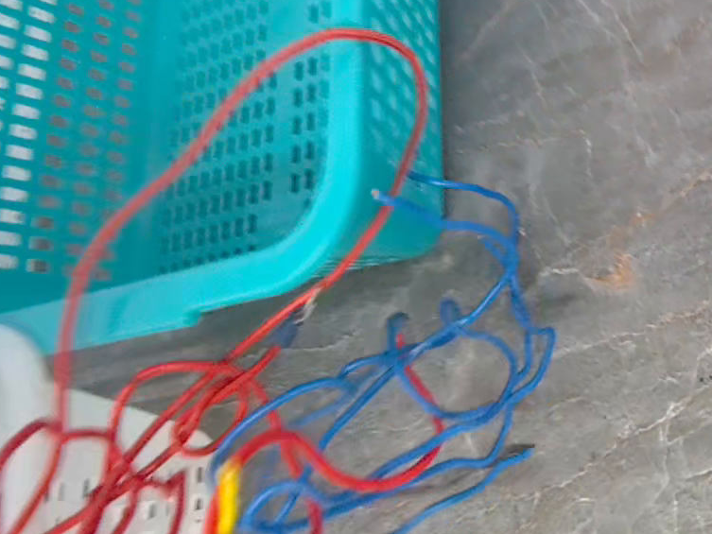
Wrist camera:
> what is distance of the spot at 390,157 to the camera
Roughly 23.4 cm from the viewpoint.
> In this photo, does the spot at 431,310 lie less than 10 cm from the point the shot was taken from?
No.
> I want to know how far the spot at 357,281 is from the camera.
About 32.2 cm.
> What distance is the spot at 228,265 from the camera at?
It's roughly 21.5 cm from the lens.
